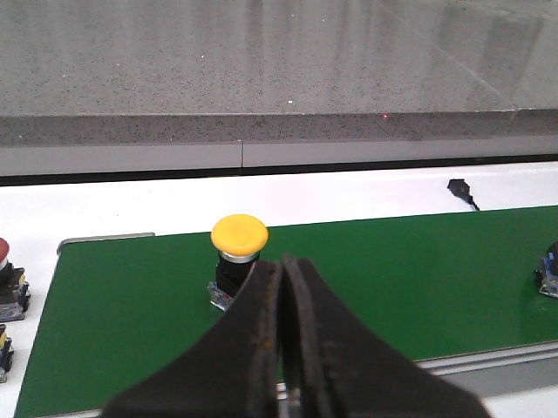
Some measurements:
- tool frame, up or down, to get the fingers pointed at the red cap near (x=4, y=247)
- Down.
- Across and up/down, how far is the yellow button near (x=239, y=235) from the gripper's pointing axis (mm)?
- Left 25mm / down 60mm.
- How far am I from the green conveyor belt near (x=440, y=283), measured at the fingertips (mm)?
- Roughly 292mm.
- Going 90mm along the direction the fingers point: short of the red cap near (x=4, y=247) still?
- Yes.
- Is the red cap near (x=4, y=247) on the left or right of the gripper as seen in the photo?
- Left.
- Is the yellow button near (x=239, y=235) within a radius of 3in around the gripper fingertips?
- No.
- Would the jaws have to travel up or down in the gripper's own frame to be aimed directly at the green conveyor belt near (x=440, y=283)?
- Down.
